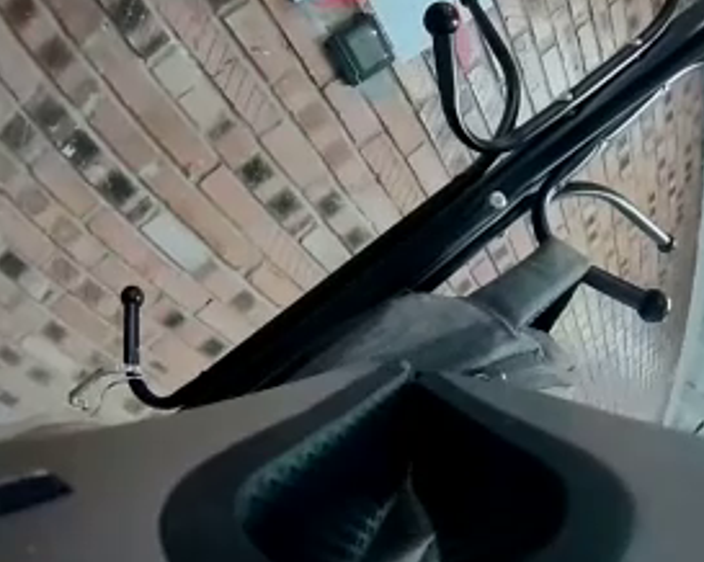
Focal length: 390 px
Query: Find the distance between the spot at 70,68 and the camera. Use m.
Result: 0.424 metres
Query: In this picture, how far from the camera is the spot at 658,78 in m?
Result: 0.163 metres
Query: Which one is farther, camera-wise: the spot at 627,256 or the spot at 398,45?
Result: the spot at 627,256
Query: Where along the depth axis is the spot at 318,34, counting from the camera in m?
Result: 0.490 metres
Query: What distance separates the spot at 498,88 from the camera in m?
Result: 0.628 metres
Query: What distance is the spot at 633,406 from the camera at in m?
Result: 2.341 metres
